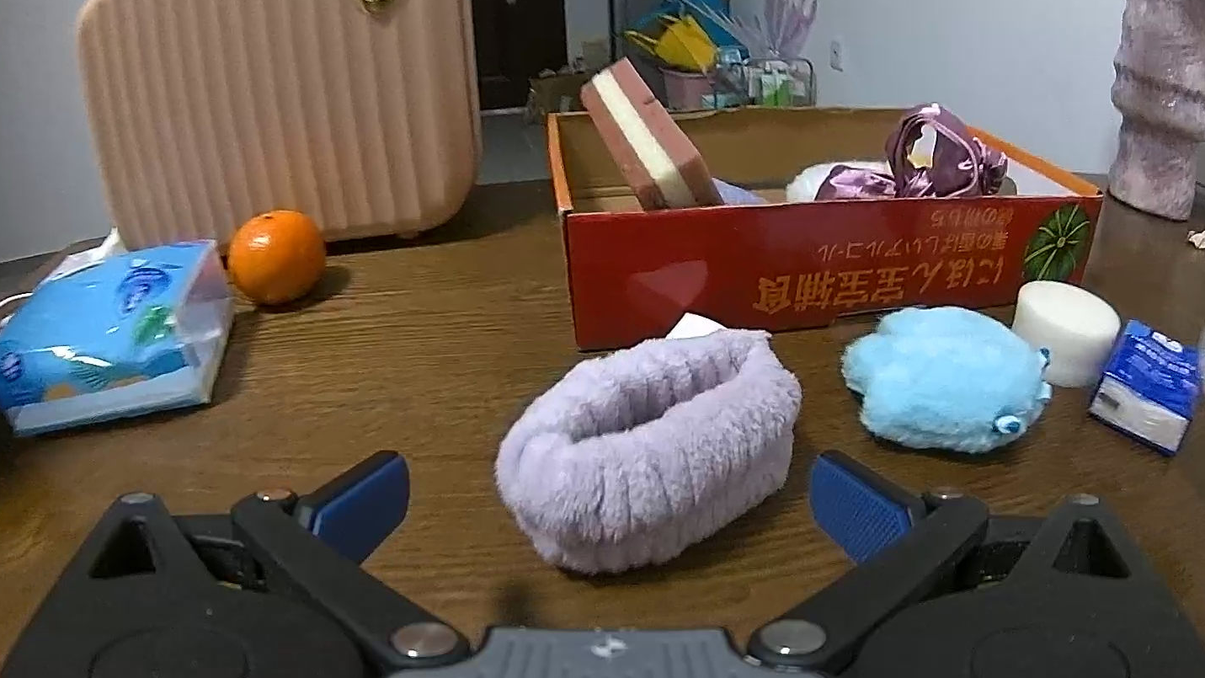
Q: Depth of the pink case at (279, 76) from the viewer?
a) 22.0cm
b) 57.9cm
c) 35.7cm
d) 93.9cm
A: c)
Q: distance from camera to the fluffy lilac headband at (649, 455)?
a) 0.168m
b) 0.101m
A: a)
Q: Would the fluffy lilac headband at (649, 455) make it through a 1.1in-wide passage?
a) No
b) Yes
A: a)
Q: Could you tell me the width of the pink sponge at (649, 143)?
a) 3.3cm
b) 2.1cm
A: a)
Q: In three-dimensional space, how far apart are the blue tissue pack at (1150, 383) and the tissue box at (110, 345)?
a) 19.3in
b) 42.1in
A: a)
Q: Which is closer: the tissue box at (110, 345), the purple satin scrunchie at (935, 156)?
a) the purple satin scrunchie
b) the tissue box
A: b)
